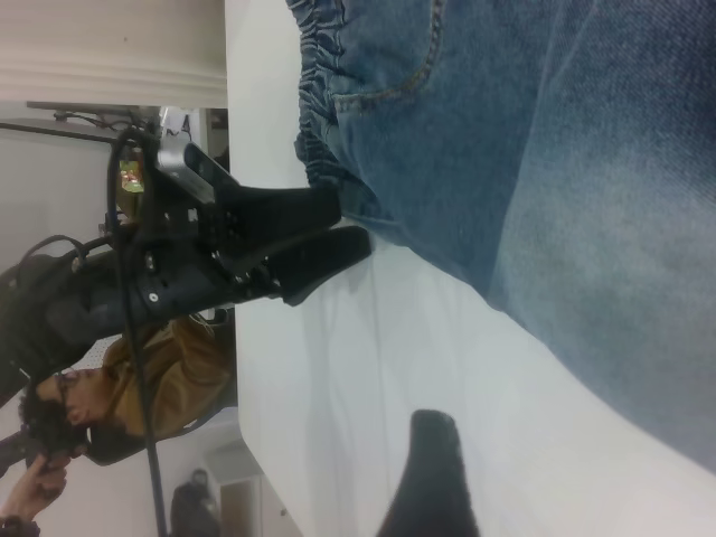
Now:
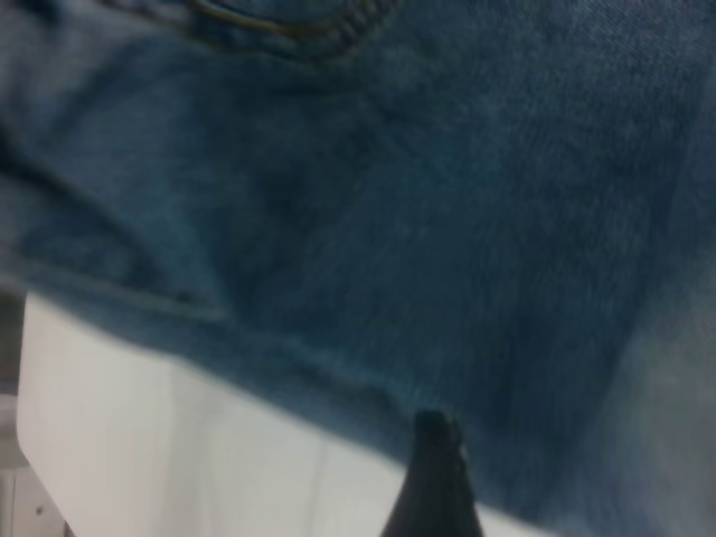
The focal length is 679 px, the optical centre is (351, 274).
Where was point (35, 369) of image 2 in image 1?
[246, 376]
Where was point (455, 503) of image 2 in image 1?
on the gripper
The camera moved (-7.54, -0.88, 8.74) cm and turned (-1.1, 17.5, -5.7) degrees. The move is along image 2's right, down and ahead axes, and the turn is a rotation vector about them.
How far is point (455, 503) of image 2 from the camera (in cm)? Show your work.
Match in image 1: it moves with the camera, so can't triangulate
Depth by eye ≈ 9.2 cm
